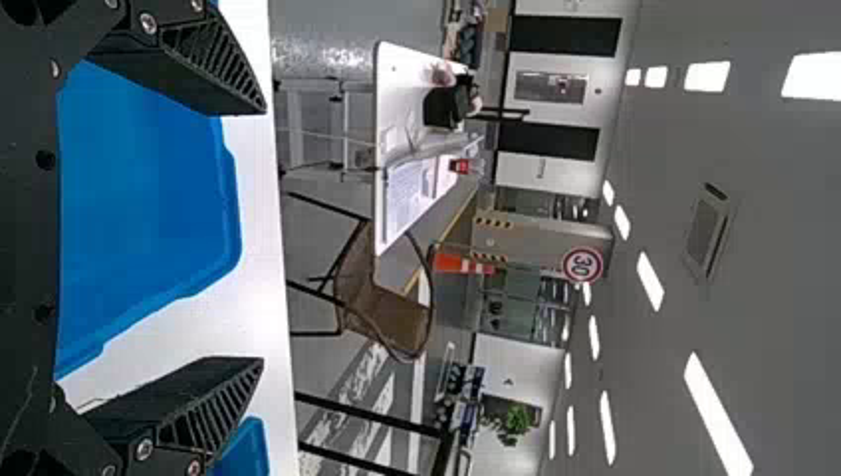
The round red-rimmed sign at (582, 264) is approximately 0.5 meters in width.
